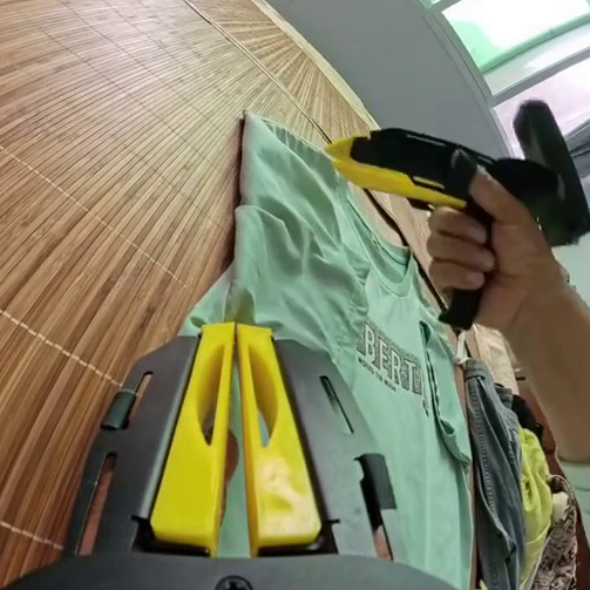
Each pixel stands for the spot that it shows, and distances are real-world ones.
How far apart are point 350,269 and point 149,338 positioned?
7.97 inches

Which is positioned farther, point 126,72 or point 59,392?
point 126,72

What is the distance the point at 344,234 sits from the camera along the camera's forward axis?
0.363 m

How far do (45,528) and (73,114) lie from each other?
0.661ft

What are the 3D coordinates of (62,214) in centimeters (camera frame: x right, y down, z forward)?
(-9.9, -3.9, 12.0)

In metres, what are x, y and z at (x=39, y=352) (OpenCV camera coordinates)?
(-0.088, 0.018, 0.091)

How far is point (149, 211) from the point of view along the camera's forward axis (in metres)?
0.162

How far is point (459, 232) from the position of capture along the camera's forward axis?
0.202 metres

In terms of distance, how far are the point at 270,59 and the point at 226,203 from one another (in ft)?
1.476

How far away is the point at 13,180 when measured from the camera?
105 millimetres

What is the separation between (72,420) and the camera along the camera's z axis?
0.091 m

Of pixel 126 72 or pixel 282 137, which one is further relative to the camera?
pixel 282 137

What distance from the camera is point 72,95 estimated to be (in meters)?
0.149

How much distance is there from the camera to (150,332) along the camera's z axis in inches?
5.26

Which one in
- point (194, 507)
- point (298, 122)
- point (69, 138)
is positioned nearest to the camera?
point (194, 507)

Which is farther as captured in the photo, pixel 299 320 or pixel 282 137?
pixel 282 137

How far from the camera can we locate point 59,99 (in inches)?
5.54

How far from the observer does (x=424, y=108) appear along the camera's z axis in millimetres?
1747

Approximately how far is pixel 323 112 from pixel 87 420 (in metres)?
0.643

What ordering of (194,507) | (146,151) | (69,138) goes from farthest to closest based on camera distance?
1. (146,151)
2. (69,138)
3. (194,507)

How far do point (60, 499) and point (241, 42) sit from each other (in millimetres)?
573

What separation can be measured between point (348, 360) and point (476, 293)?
0.366 feet

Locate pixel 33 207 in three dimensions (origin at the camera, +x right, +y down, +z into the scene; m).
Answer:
(-0.108, -0.042, 0.110)
